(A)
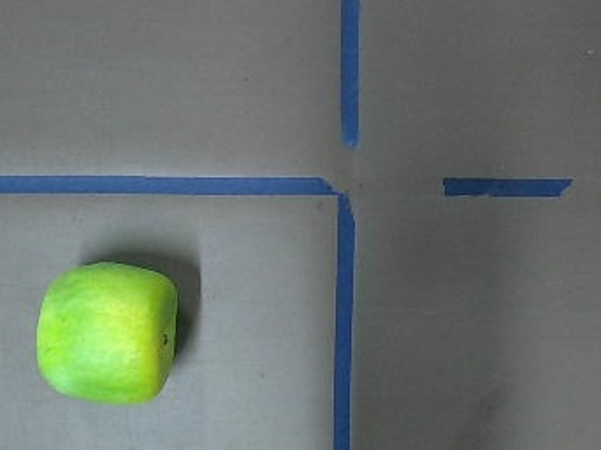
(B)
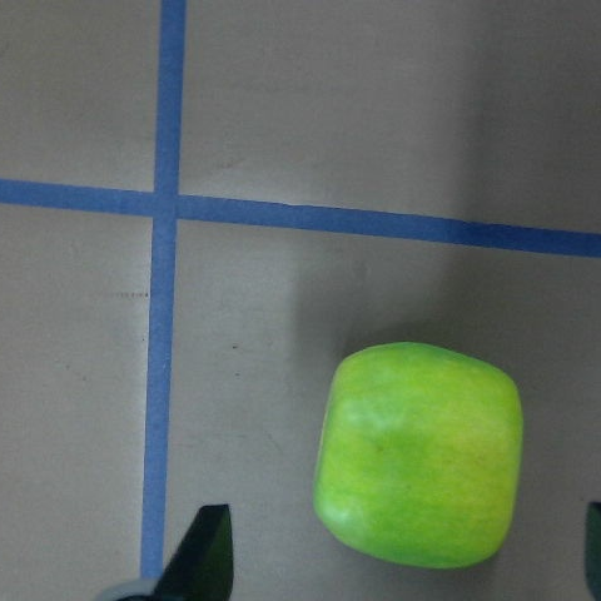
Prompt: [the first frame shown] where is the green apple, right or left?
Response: left

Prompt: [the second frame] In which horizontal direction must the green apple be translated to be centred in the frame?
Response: left

